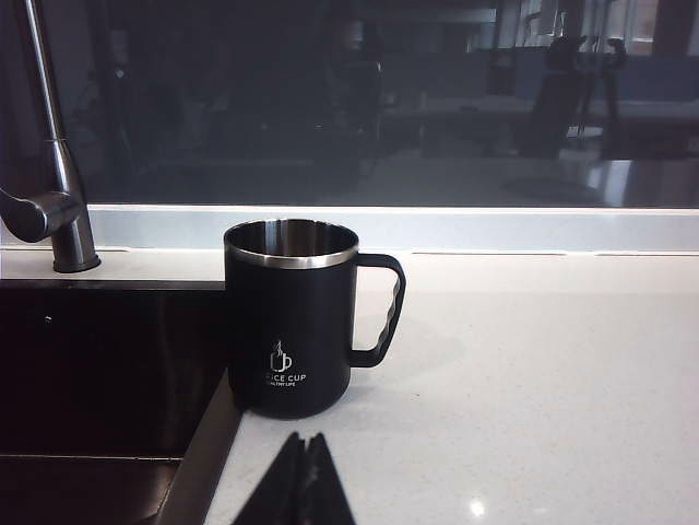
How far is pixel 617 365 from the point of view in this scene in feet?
1.254

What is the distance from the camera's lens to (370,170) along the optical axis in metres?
0.605

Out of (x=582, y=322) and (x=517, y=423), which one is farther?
(x=582, y=322)

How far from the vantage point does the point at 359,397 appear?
0.337 m

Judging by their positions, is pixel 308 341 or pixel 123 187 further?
pixel 123 187

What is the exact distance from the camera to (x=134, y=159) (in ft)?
1.959

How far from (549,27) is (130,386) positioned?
551 millimetres

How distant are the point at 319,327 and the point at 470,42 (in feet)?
1.381

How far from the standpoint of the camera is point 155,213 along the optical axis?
23.80 inches

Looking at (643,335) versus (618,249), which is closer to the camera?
(643,335)

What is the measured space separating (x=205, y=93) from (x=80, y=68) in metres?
0.141

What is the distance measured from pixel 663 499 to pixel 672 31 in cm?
52.3

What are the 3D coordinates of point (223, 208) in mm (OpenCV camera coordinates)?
(-162, -64, 608)

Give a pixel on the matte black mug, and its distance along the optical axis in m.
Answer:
(292,317), 0.282 m

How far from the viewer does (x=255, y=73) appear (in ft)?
1.856

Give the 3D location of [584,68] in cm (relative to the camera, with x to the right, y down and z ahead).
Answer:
(26.1, -21.9, 56.9)

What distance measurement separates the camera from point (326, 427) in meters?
0.307

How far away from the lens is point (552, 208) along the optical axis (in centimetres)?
61.7
